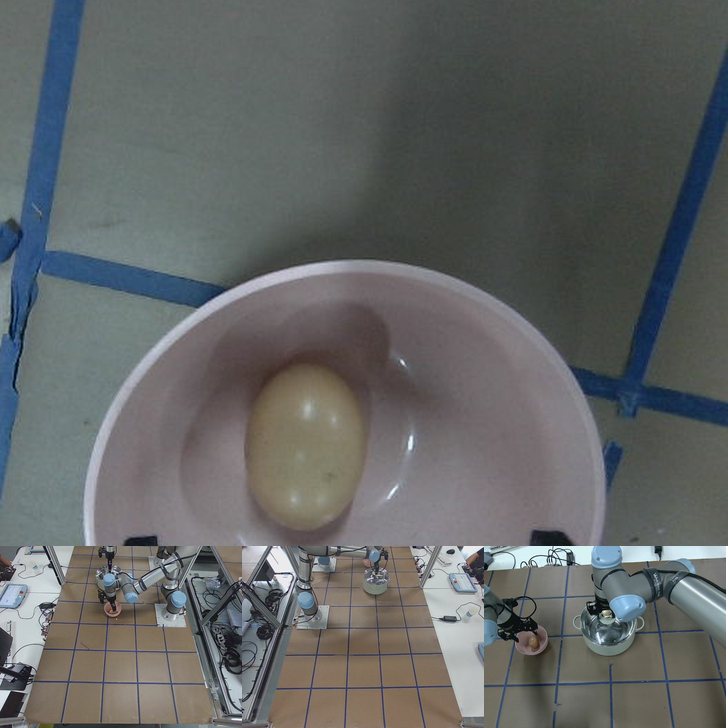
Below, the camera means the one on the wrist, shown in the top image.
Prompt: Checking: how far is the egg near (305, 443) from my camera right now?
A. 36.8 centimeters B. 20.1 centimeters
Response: B

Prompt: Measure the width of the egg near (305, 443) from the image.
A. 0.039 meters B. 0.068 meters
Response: A

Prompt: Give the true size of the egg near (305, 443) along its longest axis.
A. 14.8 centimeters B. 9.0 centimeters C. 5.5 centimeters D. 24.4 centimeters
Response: C

